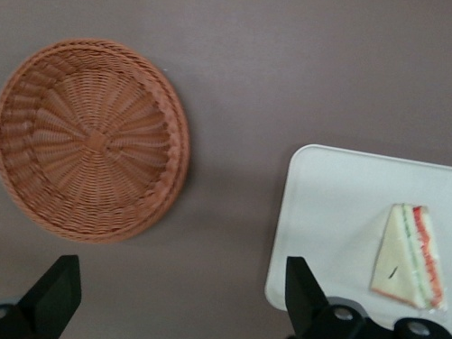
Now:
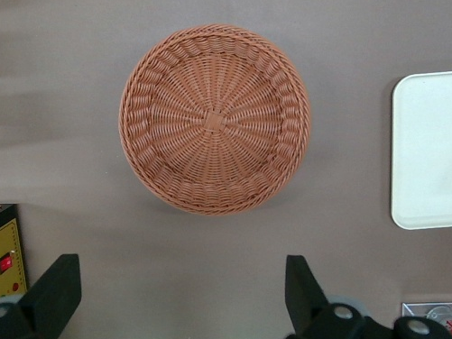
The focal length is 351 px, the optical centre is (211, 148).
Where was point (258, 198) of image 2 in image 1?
[118, 233]
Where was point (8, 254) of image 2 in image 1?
out of view
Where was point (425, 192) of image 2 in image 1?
hidden
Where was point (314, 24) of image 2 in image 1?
[224, 66]
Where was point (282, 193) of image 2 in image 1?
[157, 234]
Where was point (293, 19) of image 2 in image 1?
[203, 56]
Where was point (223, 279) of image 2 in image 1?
[77, 309]
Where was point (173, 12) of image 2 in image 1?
[84, 19]
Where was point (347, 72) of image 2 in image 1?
[249, 125]
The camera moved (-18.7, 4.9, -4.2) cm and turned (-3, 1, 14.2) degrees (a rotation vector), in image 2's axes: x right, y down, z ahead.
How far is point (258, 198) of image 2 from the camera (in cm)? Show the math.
Same point in image 1: (118, 233)
Lens distortion: small
Without the rotation = (118, 233) rotated by (3, -1, -14.2) degrees = (134, 235)
Disparity in x = 134 − 258 = -124 px
Pixels from centre = 134 − 211 = -77 px
Depth = (focal length × move right − pixels from centre × move ahead) / disparity = (351 × (-18.7) − (-77) × (-4.2)) / (-124) = (-6563.7 − 323.4) / (-124) = -6887.1 / (-124) = 55.5 cm
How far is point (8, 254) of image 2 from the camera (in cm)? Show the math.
Same point in image 1: out of view, so can't triangulate
Estimated depth ≈ 59.7 cm
